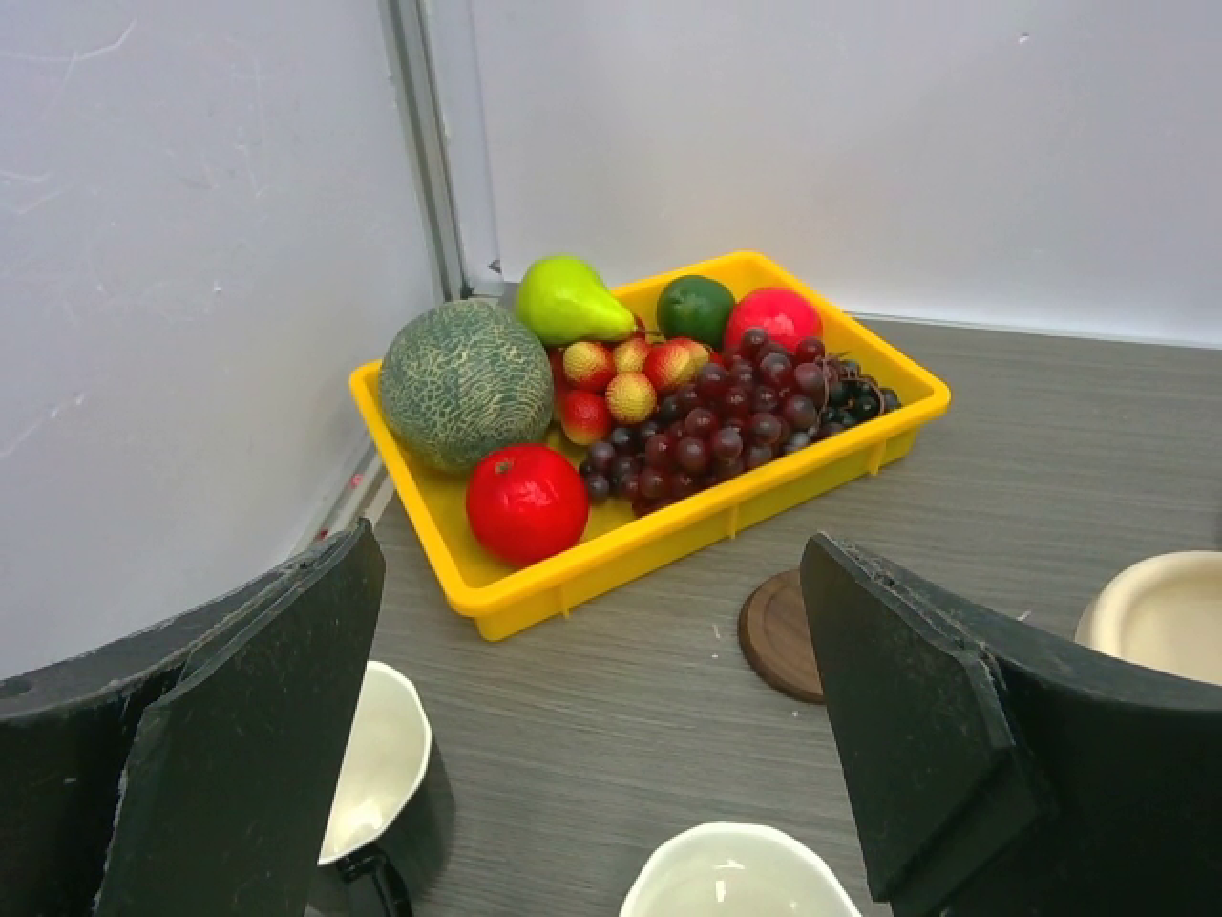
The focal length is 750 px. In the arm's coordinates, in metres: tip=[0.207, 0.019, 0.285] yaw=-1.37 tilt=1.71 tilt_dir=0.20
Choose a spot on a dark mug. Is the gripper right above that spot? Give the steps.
Dark mug: pixel (382, 784)
Going straight down, the gripper lands: below the image
Error right in the image ≈ -0.099 m
Error up in the image ≈ 0.049 m
Image right, in the arm's axes = (cos(yaw), sin(yaw)) = (cos(-1.37), sin(-1.37)) = (0.199, -0.980)
Image up, in the arm's axes = (-sin(yaw), cos(yaw)) = (0.980, 0.199)
Move = error right × image right + error up × image up = -0.099 × (0.199, -0.980) + 0.049 × (0.980, 0.199) = (0.028, 0.107) m
New position = tip + move = (0.207, 0.019) + (0.028, 0.107) = (0.235, 0.126) m
Length of the move = √(0.028² + 0.107²) = 0.111 m
Lined up (within 0.02 m)? 0.111 ≥ 0.02, so no
